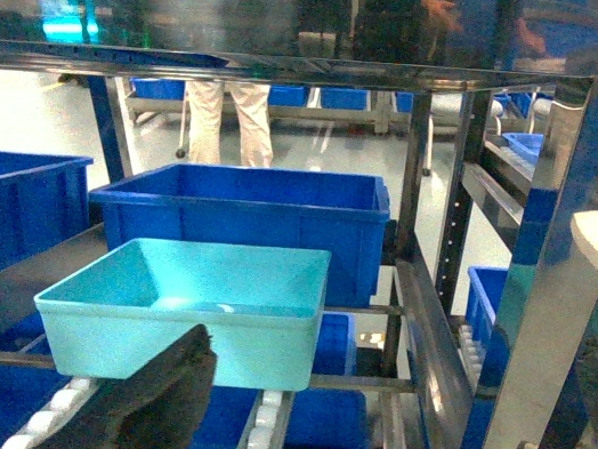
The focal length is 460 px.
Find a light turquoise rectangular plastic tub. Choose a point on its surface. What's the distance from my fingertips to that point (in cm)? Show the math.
Where the fingertips would meet: pixel (395, 342), depth ≈ 10.1 cm
Light turquoise rectangular plastic tub: pixel (163, 297), depth ≈ 75.0 cm
Forward = object depth - fingertip depth = 75.0 - 10.1 = 64.9 cm
Right of the fingertips ≈ -31.9 cm
Down from the fingertips ≈ 7.4 cm
Straight-line distance = √(forward² + right² + down²) = √(64.9² + (-31.9)² + 7.4²) = 72.7 cm
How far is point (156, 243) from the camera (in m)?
0.725
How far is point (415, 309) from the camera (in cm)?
73.3
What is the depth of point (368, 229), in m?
0.731
